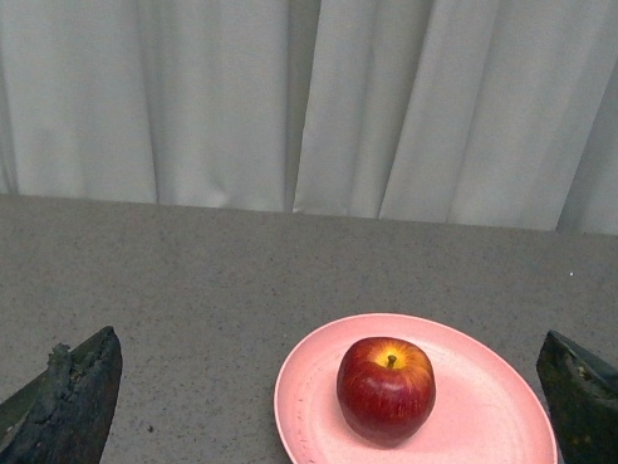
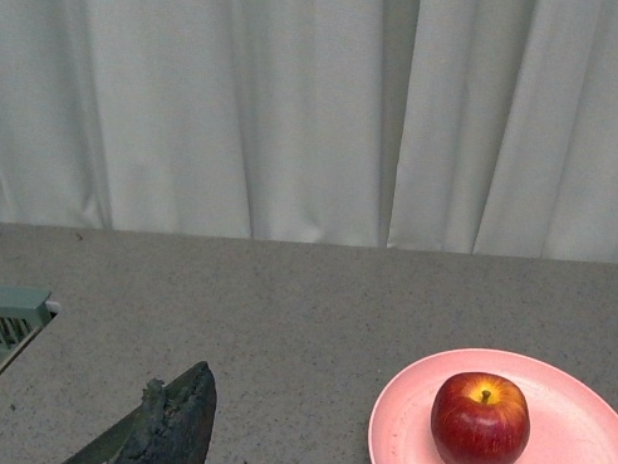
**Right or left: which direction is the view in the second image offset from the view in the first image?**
left

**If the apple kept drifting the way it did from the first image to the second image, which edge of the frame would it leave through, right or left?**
right

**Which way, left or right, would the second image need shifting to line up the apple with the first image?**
left

